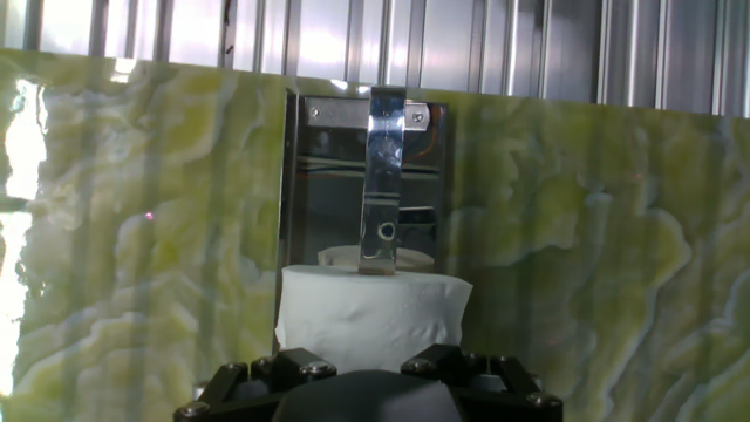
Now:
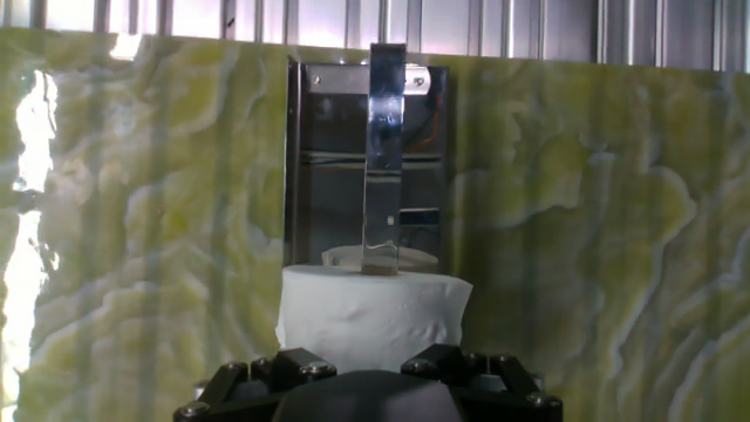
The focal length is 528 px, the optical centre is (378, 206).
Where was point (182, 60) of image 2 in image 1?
[178, 87]
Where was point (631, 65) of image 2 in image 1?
[630, 106]
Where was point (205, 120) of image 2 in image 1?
[200, 149]
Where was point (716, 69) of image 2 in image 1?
[715, 113]
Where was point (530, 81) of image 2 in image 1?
[529, 119]
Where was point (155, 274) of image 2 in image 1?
[144, 305]
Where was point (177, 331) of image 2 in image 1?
[165, 362]
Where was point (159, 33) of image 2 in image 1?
[156, 59]
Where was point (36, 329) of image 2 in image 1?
[21, 358]
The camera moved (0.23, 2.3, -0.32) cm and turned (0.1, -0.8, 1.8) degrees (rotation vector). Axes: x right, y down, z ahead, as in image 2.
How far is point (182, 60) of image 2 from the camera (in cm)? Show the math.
Match in image 1: (178, 87)
Lens distortion: small
Without the rotation = (178, 87) rotated by (-0.1, 0.8, -1.8) degrees = (183, 95)
Parallax in y = 95 - 60 = 35 px
Pixels from centre = 95 - 206 = -111 px
Depth = (focal length · move down - pixels from centre · move ahead) / parallax = (528 · 2.3 - (-111) · (-0.32)) / 35 = (1214.4 - 35.52) / 35 = 1178.88 / 35 = 33.7 cm
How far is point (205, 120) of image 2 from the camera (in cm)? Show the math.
Match in image 1: (200, 149)
Lens distortion: small
Without the rotation = (200, 149) rotated by (-0.1, 0.8, -1.8) degrees = (207, 156)
Parallax in y = 156 - 120 = 36 px
Pixels from centre = 156 - 206 = -50 px
Depth = (focal length · move down - pixels from centre · move ahead) / parallax = (528 · 2.3 - (-50) · (-0.32)) / 36 = (1214.4 - 16) / 36 = 1198.4 / 36 = 33.3 cm
